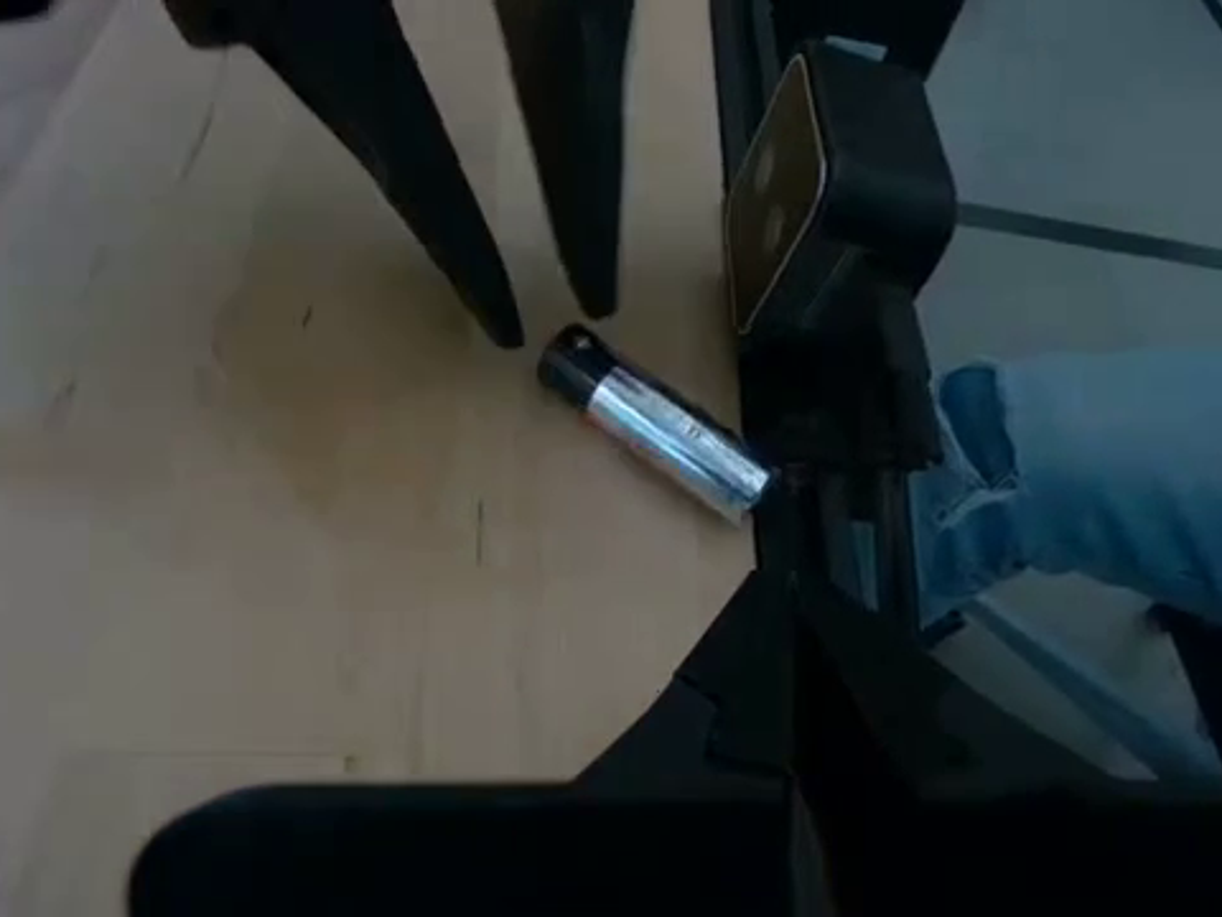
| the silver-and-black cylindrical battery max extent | 5.2 cm |
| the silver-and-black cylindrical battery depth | 15.8 cm |
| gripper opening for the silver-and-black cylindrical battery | 1.3 cm |
